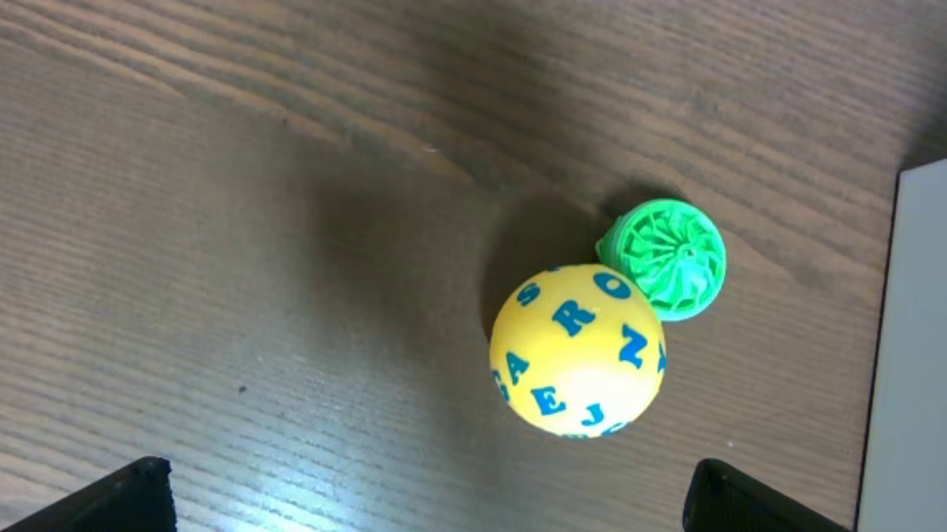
- Which half, top or bottom, does the bright green disc occupy after the frame is given a three-quarter turn clockwise?
- top
- Were the bright green disc exchanged with an item placed at the very middle of the picture, in which direction, left or right, would the item be carried?
- right
- If you read the image row by row starting at the top edge, which of the yellow lettered ball or the bright green disc comes up first?
- the bright green disc
- If you had to nudge the yellow lettered ball out of the gripper's reach, which direction, left or right, in the camera frame would you nudge it?
- right
